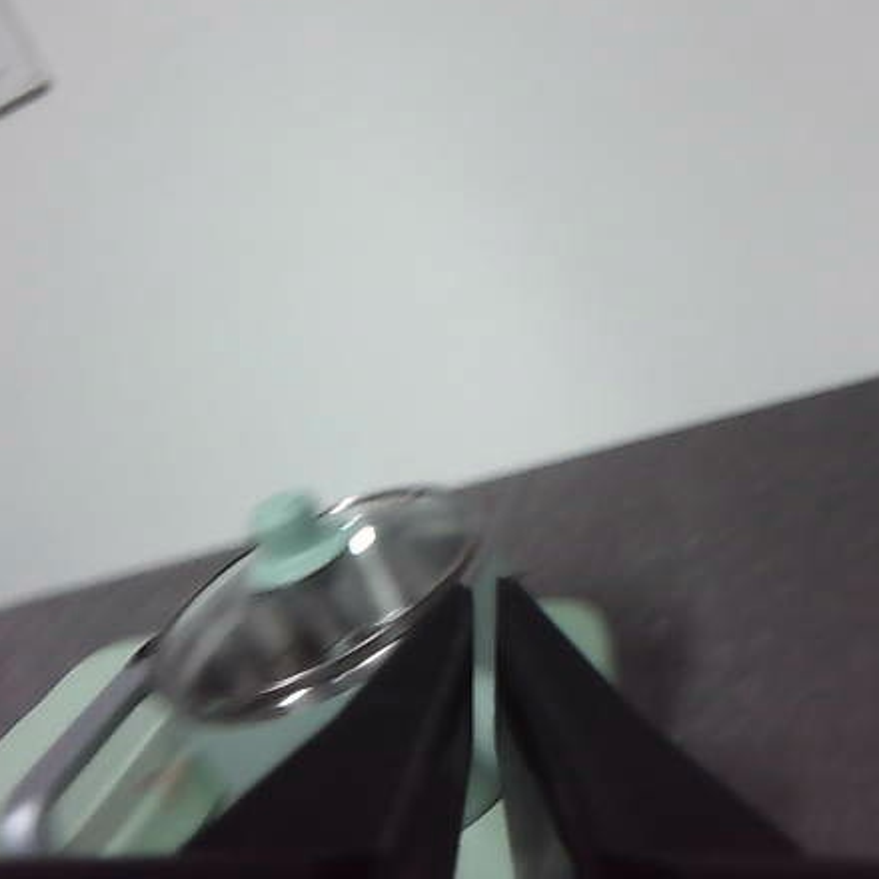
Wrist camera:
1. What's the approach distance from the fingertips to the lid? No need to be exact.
About 229 mm along the axis.
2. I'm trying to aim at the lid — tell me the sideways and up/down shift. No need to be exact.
Shift 62 mm to the left and 165 mm down.
